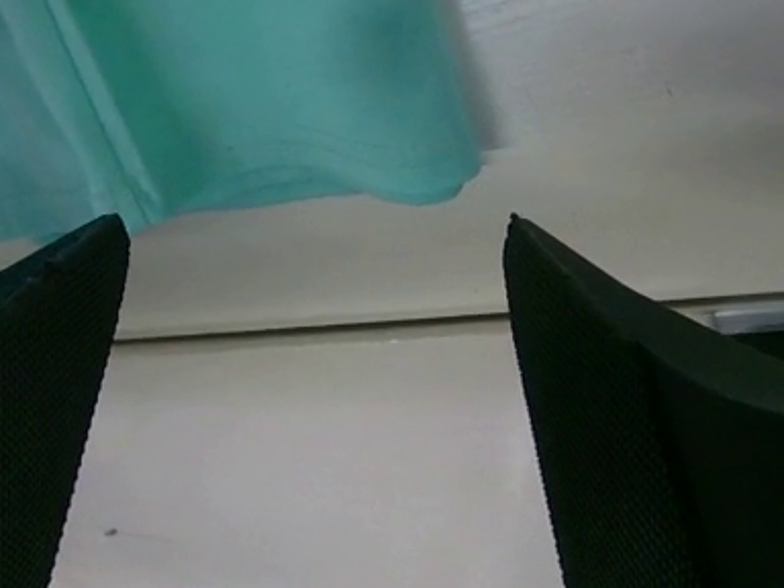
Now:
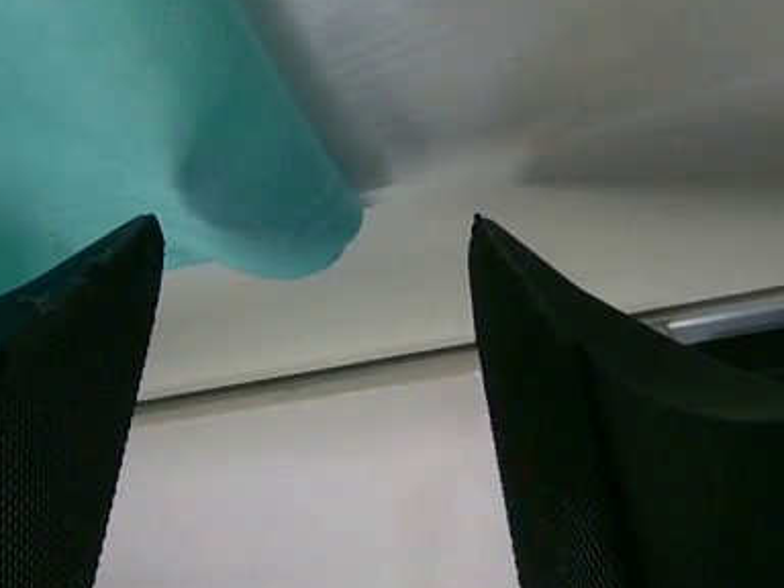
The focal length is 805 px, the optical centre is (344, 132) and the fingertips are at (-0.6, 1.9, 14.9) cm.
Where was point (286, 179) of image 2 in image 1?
[430, 120]
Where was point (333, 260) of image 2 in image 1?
[451, 197]
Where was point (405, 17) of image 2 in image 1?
[549, 5]
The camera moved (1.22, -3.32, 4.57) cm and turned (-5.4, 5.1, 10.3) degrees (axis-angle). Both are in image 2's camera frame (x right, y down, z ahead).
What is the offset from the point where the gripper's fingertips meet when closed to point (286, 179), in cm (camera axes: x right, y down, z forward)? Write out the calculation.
Same point in image 1: (430, 120)
Lens distortion: small
Without the rotation = (430, 120) rotated by (5.4, -5.1, -10.3) degrees = (348, 36)
Disparity in y = 36 - 179 = -143 px
Pixels from centre = 36 - 132 = -96 px
Depth = (focal length * move down - pixels from centre * move ahead) / disparity = (805 * (-3.32) - (-96) * 4.57) / (-143) = (-2672.6 - (-438.72)) / (-143) = -2233.88 / (-143) = 15.6 cm
Right of the camera = (x - centre x) * depth / focal length = (286 - 344) * 15.6 / 805 = -1.1 cm
Down from the camera = (y - centre y) * depth / focal length = (179 - 132) * 15.6 / 805 = 0.9 cm
Offset = (right, down, depth) - fingertips = (-1.1, 0.9, 15.6) - (-0.6, 1.9, 14.9) = (-0.5, -1.0, 0.7) cm
Between the fingers? maybe
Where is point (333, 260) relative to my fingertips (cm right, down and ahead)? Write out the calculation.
Same point in image 1: (451, 197)
Lens distortion: small
Without the rotation = (451, 197) rotated by (5.4, -5.1, -10.3) degrees = (382, 108)
Disparity in y = 108 - 260 = -152 px
Pixels from centre = 108 - 132 = -24 px
Depth = (focal length * move down - pixels from centre * move ahead) / disparity = (805 * (-3.32) - (-24) * 4.57) / (-152) = (-2672.6 - (-109.68)) / (-152) = -2562.92 / (-152) = 16.9 cm
Right of the camera = (x - centre x) * depth / focal length = (333 - 344) * 16.9 / 805 = -0.2 cm
Down from the camera = (y - centre y) * depth / focal length = (260 - 132) * 16.9 / 805 = 2.7 cm
Offset = (right, down, depth) - fingertips = (-0.2, 2.7, 16.9) - (-0.6, 1.9, 14.9) = (0.4, 0.8, 2.0) cm
Between the fingers? no
